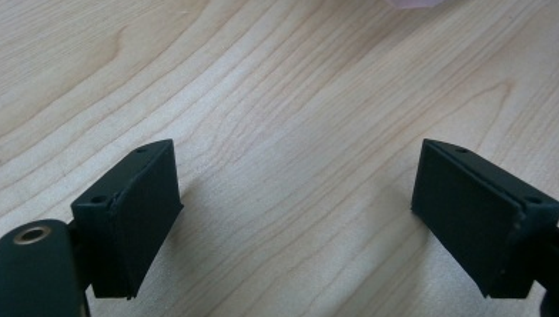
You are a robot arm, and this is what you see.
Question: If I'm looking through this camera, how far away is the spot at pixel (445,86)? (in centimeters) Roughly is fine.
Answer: 13 cm.

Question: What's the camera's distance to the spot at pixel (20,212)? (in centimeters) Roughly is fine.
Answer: 10 cm.

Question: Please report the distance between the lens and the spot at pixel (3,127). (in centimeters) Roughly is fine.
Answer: 12 cm.

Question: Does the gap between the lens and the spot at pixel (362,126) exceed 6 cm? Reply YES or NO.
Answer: YES.

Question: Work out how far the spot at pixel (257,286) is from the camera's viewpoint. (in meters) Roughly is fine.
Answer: 0.10 m.

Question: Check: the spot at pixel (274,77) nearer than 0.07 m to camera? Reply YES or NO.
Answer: NO.

